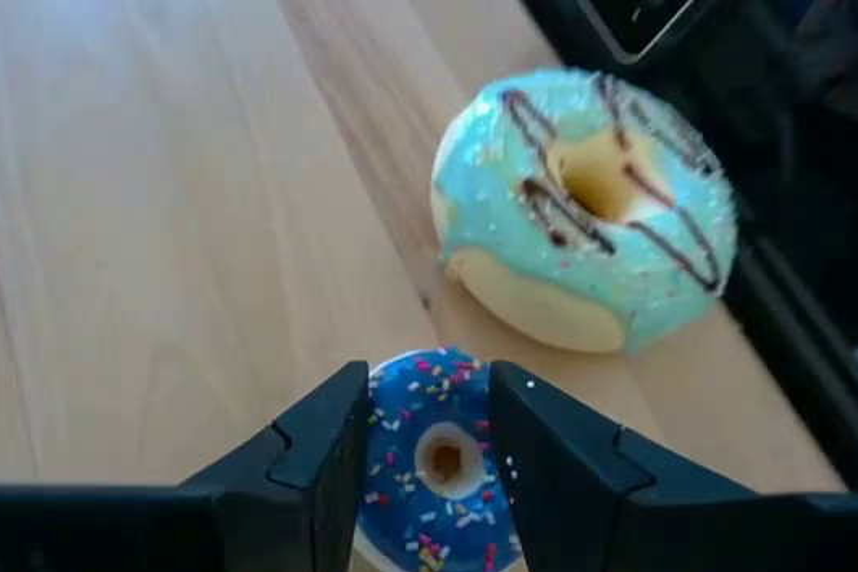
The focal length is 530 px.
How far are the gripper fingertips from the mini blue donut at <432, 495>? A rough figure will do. Approximately 2 centimetres
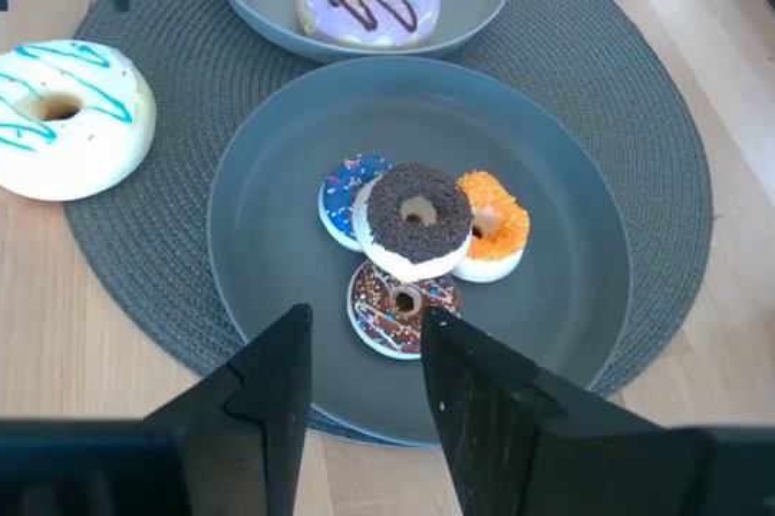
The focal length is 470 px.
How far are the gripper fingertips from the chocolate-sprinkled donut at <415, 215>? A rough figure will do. Approximately 9 centimetres
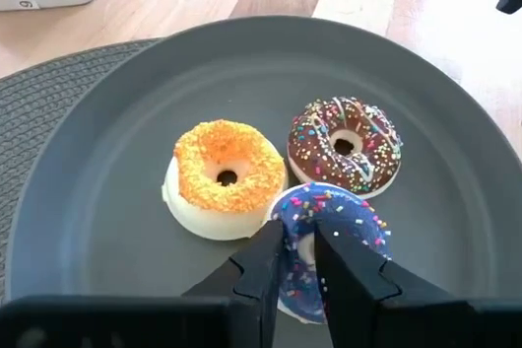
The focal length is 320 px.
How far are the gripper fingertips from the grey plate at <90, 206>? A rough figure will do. Approximately 9 centimetres
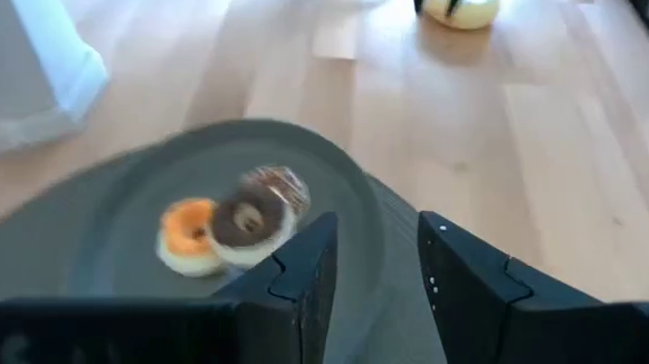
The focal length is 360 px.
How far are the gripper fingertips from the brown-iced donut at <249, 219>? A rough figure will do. Approximately 12 centimetres
